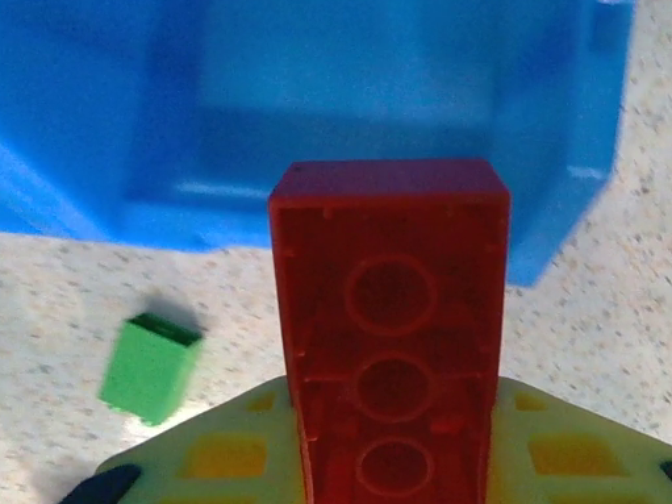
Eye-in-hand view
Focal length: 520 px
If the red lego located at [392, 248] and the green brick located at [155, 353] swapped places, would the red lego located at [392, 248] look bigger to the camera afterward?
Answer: No
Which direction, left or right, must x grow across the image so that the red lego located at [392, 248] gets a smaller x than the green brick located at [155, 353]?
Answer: Left
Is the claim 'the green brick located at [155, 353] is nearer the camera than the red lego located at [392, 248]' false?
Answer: Yes
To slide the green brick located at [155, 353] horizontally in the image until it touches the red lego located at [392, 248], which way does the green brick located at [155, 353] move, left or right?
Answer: Right
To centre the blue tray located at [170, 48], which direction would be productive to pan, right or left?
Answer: Left
